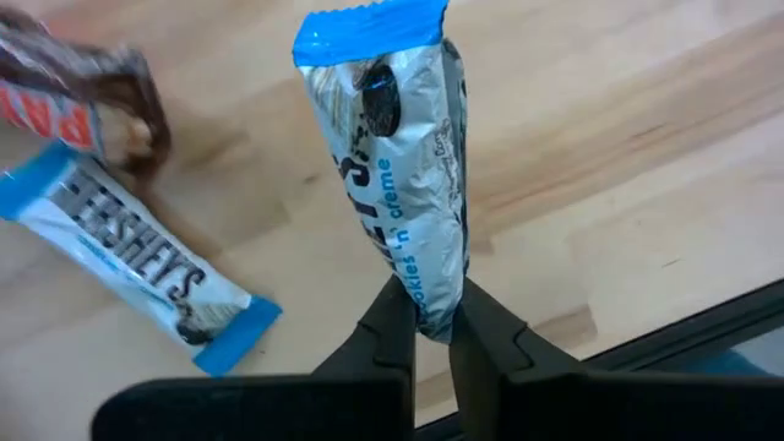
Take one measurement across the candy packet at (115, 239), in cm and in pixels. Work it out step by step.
Physical size ≈ 9.2 cm
Edge pixels: (20, 167), (253, 344)
Size in the image = √((253 - 20)² + (344 - 167)²) = 293 px
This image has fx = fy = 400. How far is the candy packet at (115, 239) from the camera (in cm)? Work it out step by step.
Depth = focal length · physical size / size in the image = 400 · 9.2 / 293 = 12.6 cm
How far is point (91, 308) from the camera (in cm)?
14.2
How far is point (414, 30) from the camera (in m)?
0.060
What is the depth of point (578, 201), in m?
0.143
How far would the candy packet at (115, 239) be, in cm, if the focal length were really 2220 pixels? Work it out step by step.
Depth = focal length · physical size / size in the image = 2220 · 9.2 / 293 = 69.7 cm
